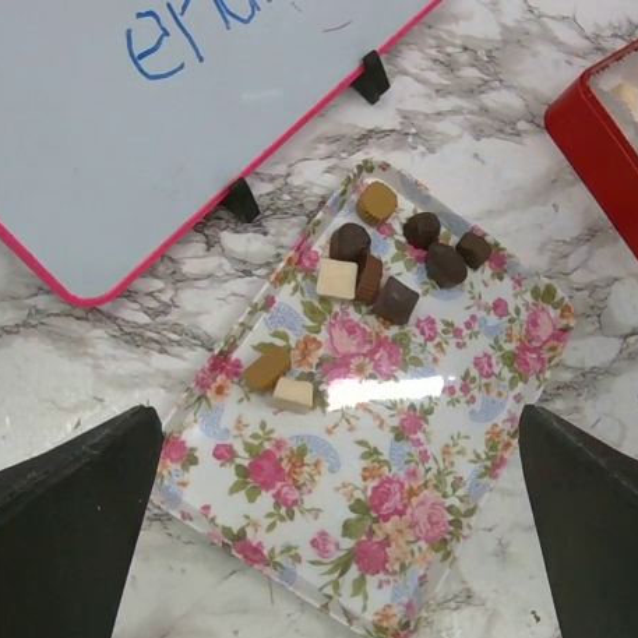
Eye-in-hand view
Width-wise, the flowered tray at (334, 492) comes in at 21.3 cm.
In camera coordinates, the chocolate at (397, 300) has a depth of 43.1 cm.
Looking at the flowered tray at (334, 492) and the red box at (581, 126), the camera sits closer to the flowered tray.
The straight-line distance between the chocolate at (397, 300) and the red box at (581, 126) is 23.0 cm.
